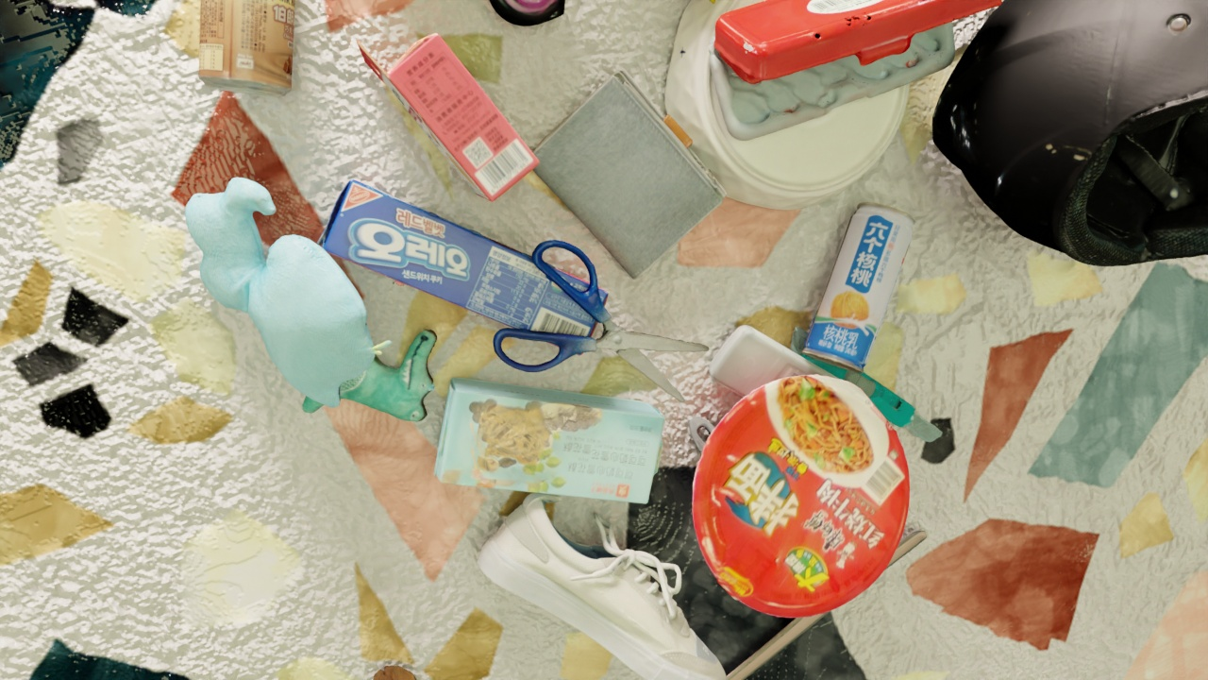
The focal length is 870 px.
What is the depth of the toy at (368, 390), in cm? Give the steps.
Opposite edges: (303, 410), (435, 339)
Actual size: about 11.4 cm
Size in pixels = sqrt((435 - 303)^2 + (410 - 339)^2) = 150 px
Depth = focal length * actual size / size in pixels = 870 * 11.4 / 150 = 66.1 cm
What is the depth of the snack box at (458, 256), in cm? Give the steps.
Opposite edges: (332, 210), (596, 324)
Actual size: about 21.4 cm
Size in pixels = sqrt((596 - 332)^2 + (324 - 210)^2) = 288 px
Depth = focal length * actual size / size in pixels = 870 * 21.4 / 288 = 64.6 cm
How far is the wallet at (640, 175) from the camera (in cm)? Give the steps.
Opposite edges: (571, 114), (681, 238)
Actual size: about 12.9 cm
Size in pixels = sqrt((681 - 571)^2 + (238 - 114)^2) = 166 px
Depth = focal length * actual size / size in pixels = 870 * 12.9 / 166 = 67.6 cm
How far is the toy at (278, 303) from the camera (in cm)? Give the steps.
Opposite edges: (194, 193), (360, 379)
Actual size: about 17.2 cm
Size in pixels = sqrt((360 - 194)^2 + (379 - 193)^2) = 249 px
Depth = focal length * actual size / size in pixels = 870 * 17.2 / 249 = 60.1 cm
